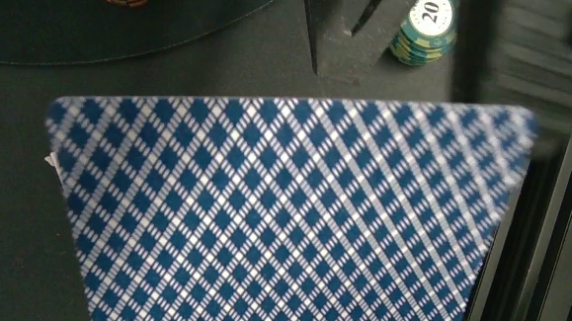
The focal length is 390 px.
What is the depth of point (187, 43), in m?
0.229
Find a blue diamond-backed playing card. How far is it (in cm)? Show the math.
Location: (281, 251)
Edge pixels: (79, 260), (482, 260)
Size in pixels = 482 - 79 = 403 px
Actual size ~ 7.0 cm
Depth = focal length * actual size / size in pixels = 390 * 7.0 / 403 = 6.8 cm
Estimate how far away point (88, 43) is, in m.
0.222
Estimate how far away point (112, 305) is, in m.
0.066
